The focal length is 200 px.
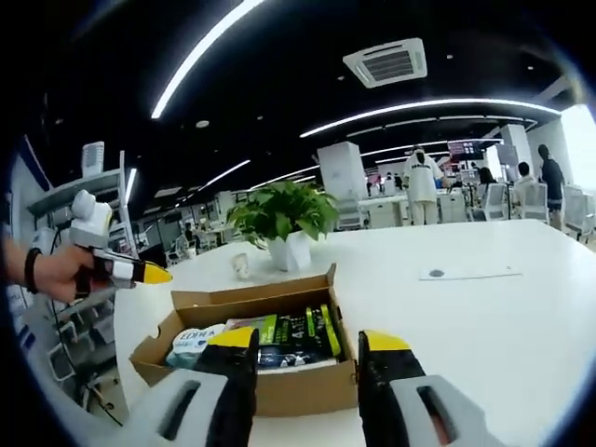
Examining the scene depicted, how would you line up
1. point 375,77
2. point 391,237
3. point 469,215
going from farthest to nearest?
point 469,215, point 375,77, point 391,237

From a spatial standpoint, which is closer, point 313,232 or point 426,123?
point 313,232

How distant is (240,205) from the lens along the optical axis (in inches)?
24.23

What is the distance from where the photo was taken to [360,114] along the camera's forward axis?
3262 mm

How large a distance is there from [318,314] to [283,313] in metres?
0.056

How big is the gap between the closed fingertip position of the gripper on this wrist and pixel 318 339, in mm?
99

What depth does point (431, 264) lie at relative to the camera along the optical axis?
1.510 ft

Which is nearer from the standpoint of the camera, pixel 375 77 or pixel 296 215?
pixel 296 215

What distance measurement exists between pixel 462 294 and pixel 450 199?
286.3 centimetres

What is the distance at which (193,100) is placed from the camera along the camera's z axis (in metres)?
1.731

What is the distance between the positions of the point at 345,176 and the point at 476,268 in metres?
5.387

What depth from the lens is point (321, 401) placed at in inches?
5.88

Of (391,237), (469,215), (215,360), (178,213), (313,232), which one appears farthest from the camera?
(178,213)

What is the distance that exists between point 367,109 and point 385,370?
13.866 feet

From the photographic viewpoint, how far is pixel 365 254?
0.669 metres

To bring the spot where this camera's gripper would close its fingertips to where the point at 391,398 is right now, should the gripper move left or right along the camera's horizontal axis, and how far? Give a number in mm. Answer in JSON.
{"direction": "right", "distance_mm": 17}

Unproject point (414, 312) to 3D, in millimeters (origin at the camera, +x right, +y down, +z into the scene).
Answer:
(190, 128, 297)

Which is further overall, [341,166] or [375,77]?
[341,166]

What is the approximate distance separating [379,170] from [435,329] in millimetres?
6427

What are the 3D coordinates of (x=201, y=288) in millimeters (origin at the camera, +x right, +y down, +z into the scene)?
(-403, 180, 653)

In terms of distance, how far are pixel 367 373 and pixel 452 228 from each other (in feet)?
2.985

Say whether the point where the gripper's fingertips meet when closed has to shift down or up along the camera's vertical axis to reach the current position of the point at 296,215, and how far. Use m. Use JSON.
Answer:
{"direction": "up", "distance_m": 0.135}

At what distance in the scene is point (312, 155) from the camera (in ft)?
18.942

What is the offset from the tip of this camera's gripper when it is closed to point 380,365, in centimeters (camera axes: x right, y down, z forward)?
(2.0, -0.1, -5.9)

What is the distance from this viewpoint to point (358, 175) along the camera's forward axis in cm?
539.3

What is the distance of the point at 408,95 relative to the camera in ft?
8.436

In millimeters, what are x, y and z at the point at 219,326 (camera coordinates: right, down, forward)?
(-140, 135, 267)
